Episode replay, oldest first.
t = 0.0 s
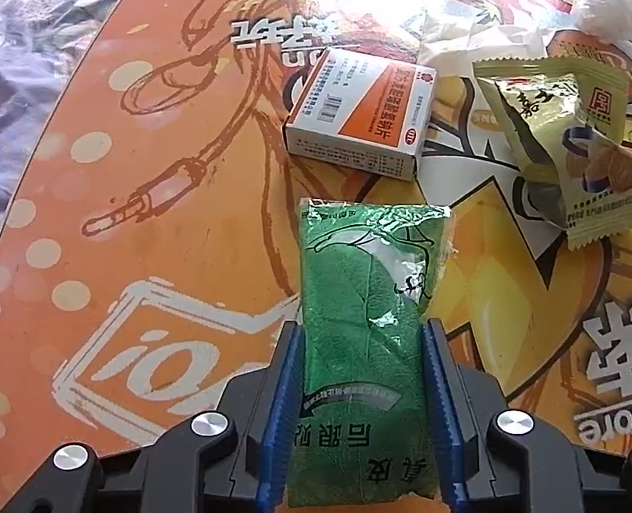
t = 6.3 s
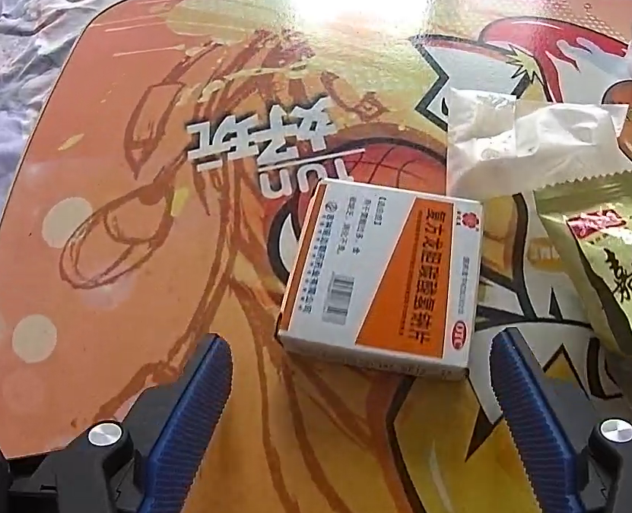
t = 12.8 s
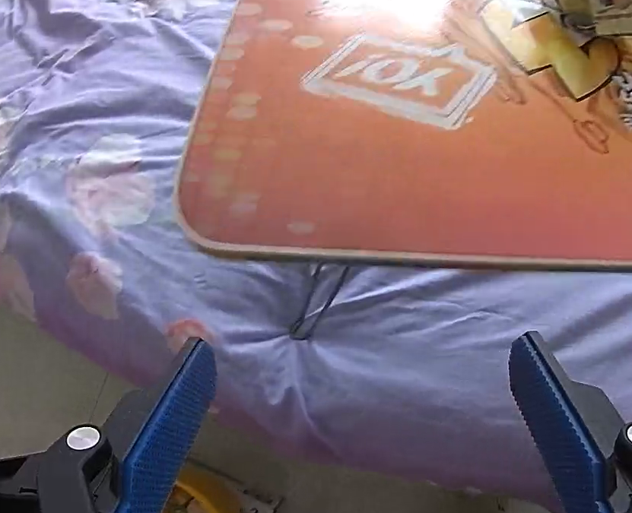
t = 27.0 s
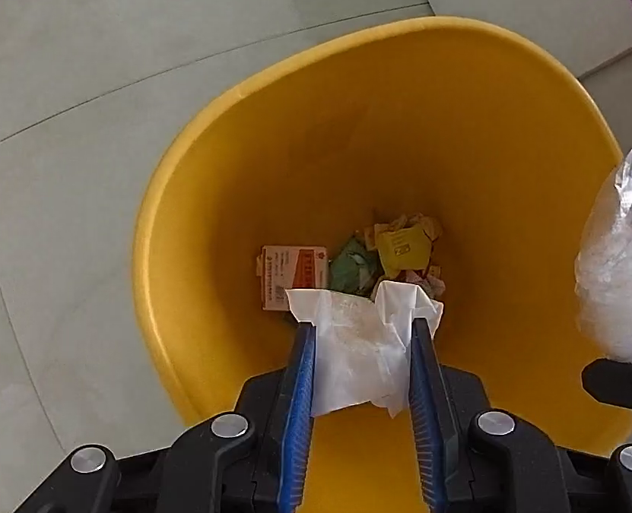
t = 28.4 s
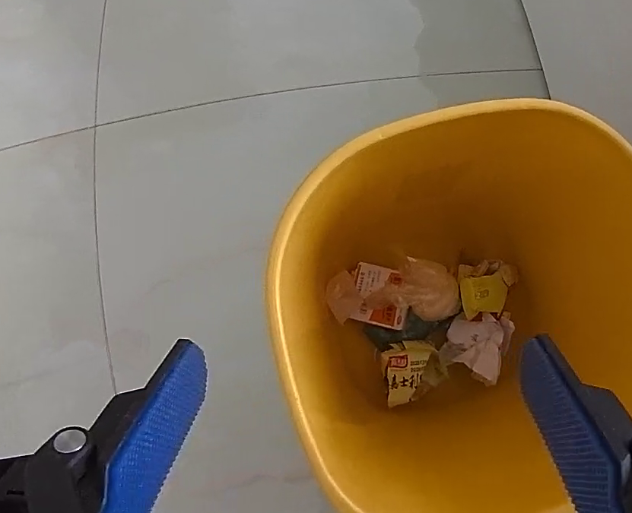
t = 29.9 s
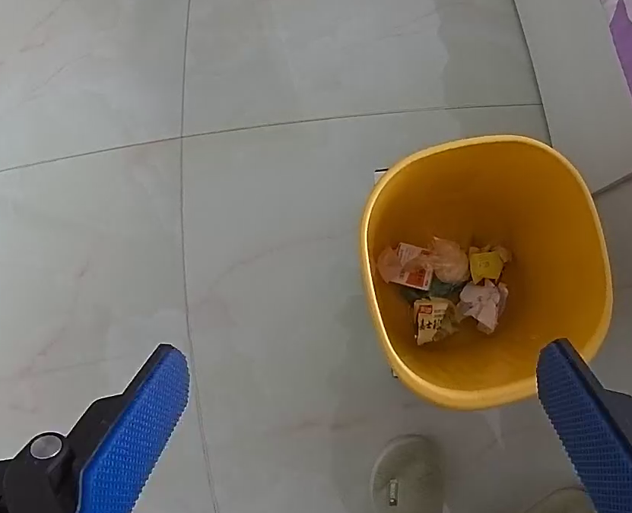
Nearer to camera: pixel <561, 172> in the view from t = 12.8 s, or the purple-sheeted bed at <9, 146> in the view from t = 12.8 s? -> Pixel <561, 172> in the view from t = 12.8 s.
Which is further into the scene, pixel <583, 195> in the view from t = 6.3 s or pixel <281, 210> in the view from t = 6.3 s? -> Pixel <281, 210> in the view from t = 6.3 s.
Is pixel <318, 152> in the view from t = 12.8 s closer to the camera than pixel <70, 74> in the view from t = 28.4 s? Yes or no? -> Yes.
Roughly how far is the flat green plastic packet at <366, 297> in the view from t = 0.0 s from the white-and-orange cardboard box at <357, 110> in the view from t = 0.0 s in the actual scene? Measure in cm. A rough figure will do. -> 8 cm.
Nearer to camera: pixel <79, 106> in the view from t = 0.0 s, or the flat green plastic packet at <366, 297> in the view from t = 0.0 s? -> The flat green plastic packet at <366, 297> in the view from t = 0.0 s.
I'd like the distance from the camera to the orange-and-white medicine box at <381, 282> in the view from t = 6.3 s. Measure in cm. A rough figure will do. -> 12 cm.
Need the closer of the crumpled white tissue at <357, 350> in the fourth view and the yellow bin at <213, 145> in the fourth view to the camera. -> The crumpled white tissue.
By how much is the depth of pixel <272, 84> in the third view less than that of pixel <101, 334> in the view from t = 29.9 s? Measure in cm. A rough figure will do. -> 55 cm.
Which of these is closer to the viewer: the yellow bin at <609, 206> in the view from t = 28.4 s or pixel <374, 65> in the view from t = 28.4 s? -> The yellow bin at <609, 206> in the view from t = 28.4 s.
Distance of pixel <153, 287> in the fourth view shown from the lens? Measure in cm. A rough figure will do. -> 16 cm.
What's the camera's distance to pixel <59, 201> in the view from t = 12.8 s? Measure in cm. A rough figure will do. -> 46 cm.
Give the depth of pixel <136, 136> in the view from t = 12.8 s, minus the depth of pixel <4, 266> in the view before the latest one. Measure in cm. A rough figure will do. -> -9 cm.
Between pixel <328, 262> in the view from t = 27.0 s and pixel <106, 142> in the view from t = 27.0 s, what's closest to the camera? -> Pixel <328, 262> in the view from t = 27.0 s.
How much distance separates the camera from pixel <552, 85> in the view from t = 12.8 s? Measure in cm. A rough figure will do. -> 22 cm.
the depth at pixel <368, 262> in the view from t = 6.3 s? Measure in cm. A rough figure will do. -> 12 cm.
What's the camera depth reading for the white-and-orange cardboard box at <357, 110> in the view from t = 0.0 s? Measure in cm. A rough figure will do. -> 17 cm.
